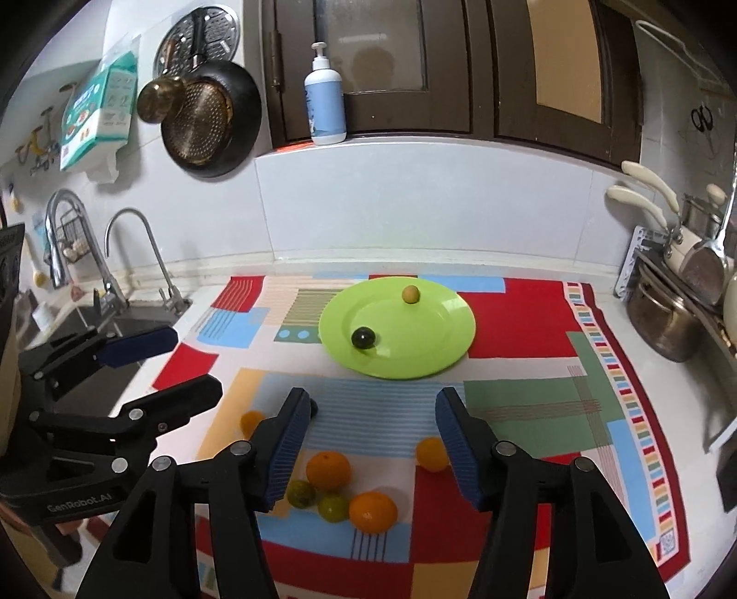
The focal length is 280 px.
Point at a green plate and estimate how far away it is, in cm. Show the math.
Position in the image: (420, 337)
Endpoints: (318, 328), (475, 328)
Span in pixels = 475 - 318 = 157 px
Physical span ~ 21.5 cm
Depth = focal length * physical span / span in pixels = 280 * 21.5 / 157 = 38.3 cm
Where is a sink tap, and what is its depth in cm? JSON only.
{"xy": [175, 302], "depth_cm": 48.7}
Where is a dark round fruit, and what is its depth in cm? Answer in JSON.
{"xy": [364, 337], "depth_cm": 35.9}
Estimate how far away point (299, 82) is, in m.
0.362
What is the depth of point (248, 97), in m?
0.310
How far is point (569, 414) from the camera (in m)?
0.265
